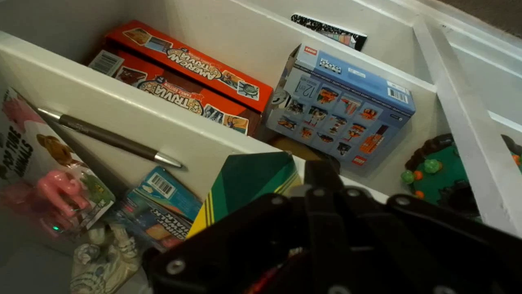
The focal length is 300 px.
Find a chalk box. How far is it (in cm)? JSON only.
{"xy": [163, 208], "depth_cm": 27.8}
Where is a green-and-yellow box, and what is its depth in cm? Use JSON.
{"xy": [249, 183], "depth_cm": 21.6}
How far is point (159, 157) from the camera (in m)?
0.265
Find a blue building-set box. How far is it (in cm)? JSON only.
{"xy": [338, 110], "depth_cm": 45.1}
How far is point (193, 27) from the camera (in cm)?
48.9
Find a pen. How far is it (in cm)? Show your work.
Location: (109, 136)
Opposite edges: (37, 109), (187, 168)
Size in pixels = √((187 - 37)² + (168 - 109)²) = 161 px
True size ≈ 14.0 cm
Distance from the camera = focal length × true size / size in pixels = 300 × 14.0 / 161 = 26.1 cm
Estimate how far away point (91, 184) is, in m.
0.284
